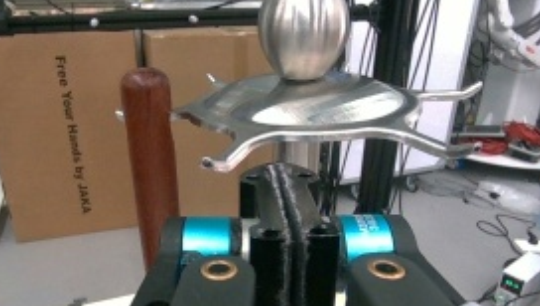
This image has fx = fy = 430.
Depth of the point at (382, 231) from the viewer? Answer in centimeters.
about 8.8 cm

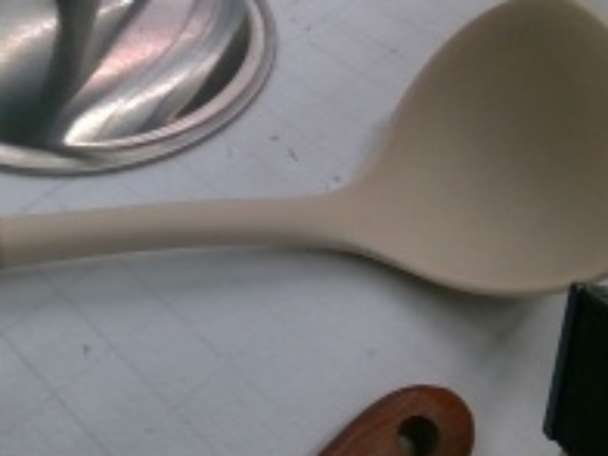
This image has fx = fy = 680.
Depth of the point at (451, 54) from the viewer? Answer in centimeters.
about 20.9 cm

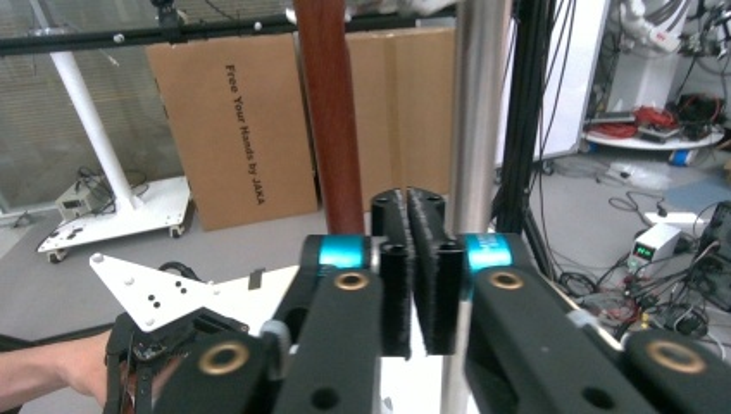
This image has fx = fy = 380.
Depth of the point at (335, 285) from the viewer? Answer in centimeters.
about 6.9 cm

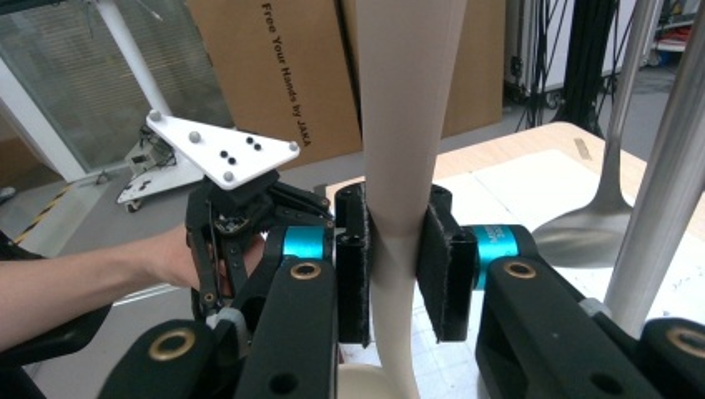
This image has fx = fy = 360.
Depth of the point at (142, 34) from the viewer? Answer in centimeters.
about 220.7 cm

